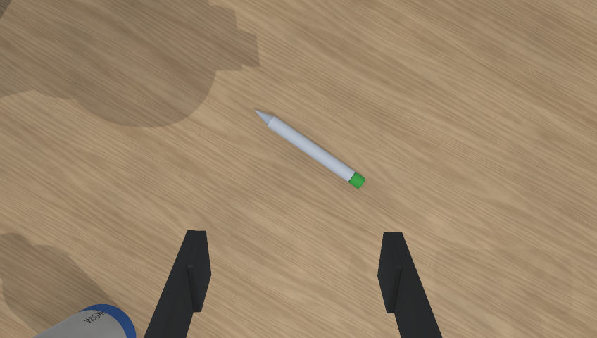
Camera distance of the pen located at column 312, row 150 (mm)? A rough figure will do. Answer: 295
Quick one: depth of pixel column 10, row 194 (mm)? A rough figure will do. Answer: 306
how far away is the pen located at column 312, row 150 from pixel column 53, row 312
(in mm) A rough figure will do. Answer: 234
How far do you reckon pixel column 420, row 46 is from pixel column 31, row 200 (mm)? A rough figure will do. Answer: 326
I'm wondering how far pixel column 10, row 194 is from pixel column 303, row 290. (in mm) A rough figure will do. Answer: 238
